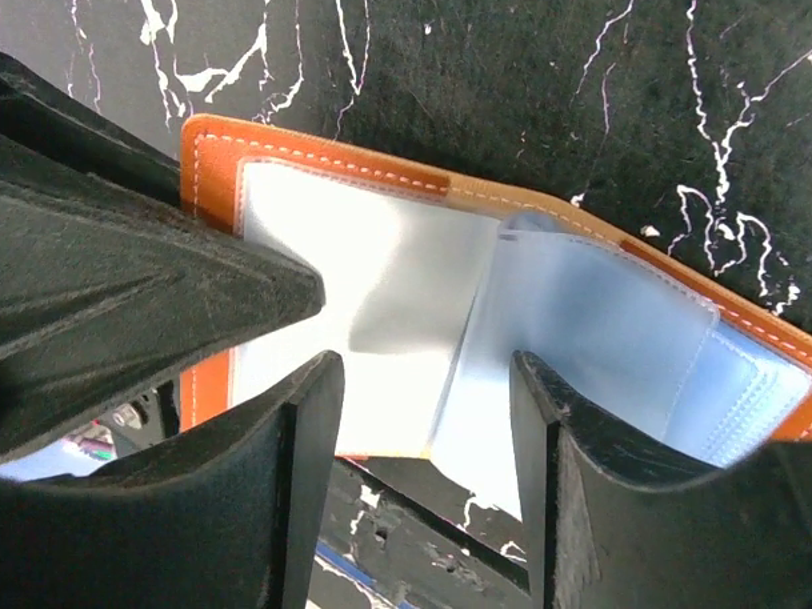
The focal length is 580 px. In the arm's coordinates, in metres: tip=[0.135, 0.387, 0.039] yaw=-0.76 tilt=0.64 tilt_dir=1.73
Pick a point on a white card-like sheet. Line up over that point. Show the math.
White card-like sheet: at (382, 291)
Spot straight below the gripper: (436, 349)
Gap right in the picture: about -0.011 m
Gap up in the picture: about 0.019 m
Picture right, in the arm's axes = (cos(yaw), sin(yaw)) = (cos(-0.76), sin(-0.76)) = (0.725, -0.689)
Picture up, in the arm's axes = (-sin(yaw), cos(yaw)) = (0.689, 0.725)
Move = gap right * picture right + gap up * picture up = -0.011 * (0.725, -0.689) + 0.019 * (0.689, 0.725) = (0.005, 0.021) m
Goal = tip + move = (0.135, 0.387) + (0.005, 0.021) = (0.140, 0.408) m
Length of the move = sqrt(0.005^2 + 0.021^2) = 0.022 m
Lined up before the move (within 0.02 m)? 0.022 >= 0.02, so no
